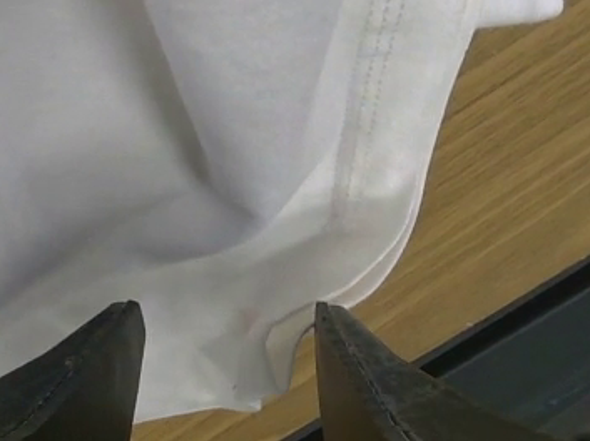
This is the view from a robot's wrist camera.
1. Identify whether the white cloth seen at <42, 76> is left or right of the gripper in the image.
left
